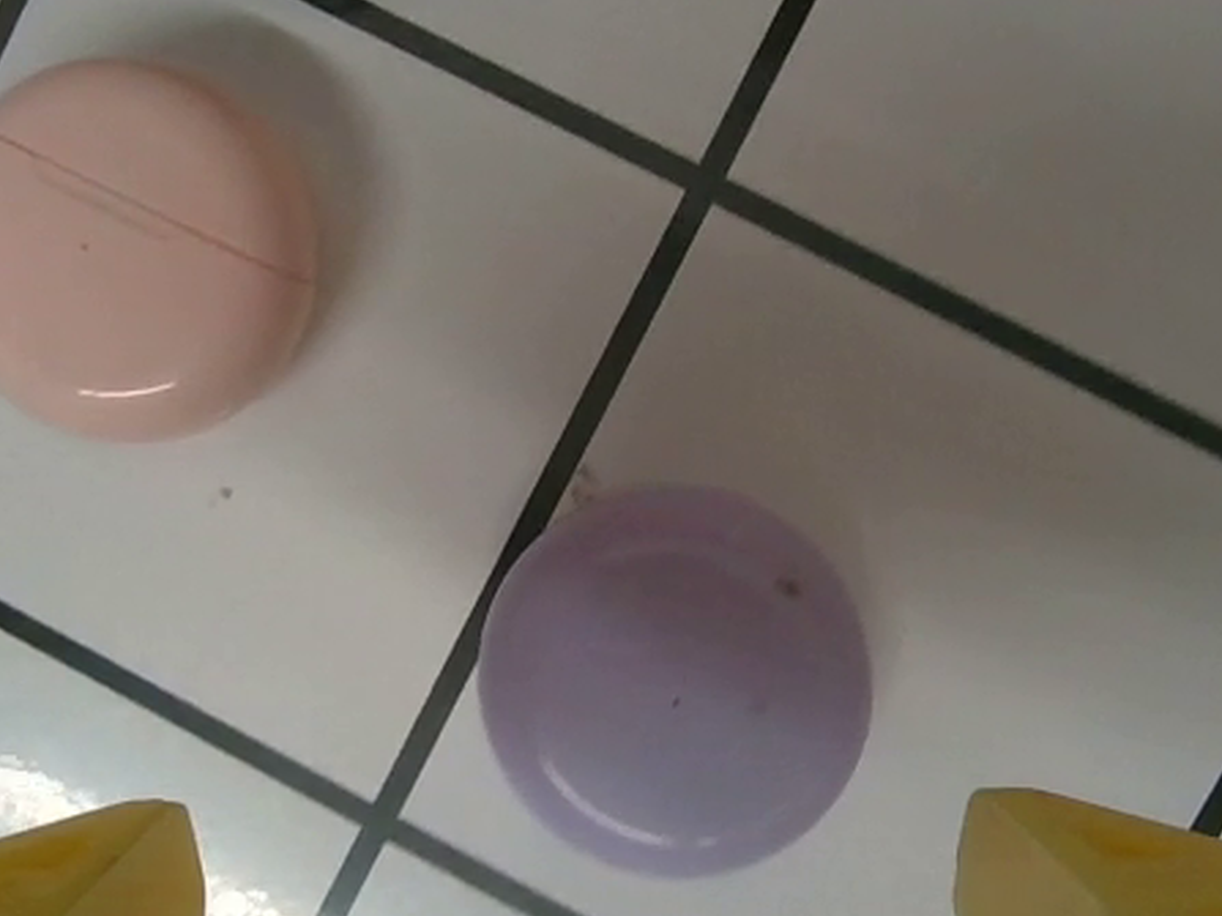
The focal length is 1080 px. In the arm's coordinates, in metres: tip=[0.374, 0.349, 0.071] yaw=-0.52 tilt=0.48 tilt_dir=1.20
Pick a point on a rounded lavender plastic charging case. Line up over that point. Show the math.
Rounded lavender plastic charging case: at (671, 649)
Where the gripper would land: (596, 740)
Offset right in the image ≈ 0.010 m
Offset up in the image ≈ 0.011 m
Image right, in the arm's axes = (cos(yaw), sin(yaw)) = (cos(-0.52), sin(-0.52)) = (0.868, -0.497)
Image up, in the arm's axes = (-sin(yaw), cos(yaw)) = (0.497, 0.868)
Move = offset right · image right + offset up · image up = 0.010 · (0.868, -0.497) + 0.011 · (0.497, 0.868) = (0.014, 0.005) m
Goal = tip + move = (0.374, 0.349) + (0.014, 0.005) = (0.388, 0.354) m
Length of the move = √(0.014² + 0.005²) = 0.015 m
Lined up to begin with (within 0.02 m)? 0.015 < 0.02, so yes
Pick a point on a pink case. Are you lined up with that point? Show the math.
Pink case: at (124, 231)
Where the gripper would land: (596, 740)
Offset right in the image ≈ -0.057 m
Offset up in the image ≈ 0.064 m
Image right, in the arm's axes = (cos(yaw), sin(yaw)) = (cos(-0.52), sin(-0.52)) = (0.868, -0.497)
Image up, in the arm's axes = (-sin(yaw), cos(yaw)) = (0.497, 0.868)
Move = offset right · image right + offset up · image up = -0.057 · (0.868, -0.497) + 0.064 · (0.497, 0.868) = (-0.018, 0.084) m
Goal = tip + move = (0.374, 0.349) + (-0.018, 0.084) = (0.356, 0.433) m
Length of the move = √((-0.018)² + 0.084²) = 0.086 m
Lined up (within 0.02 m)? 0.086 ≥ 0.02, so no
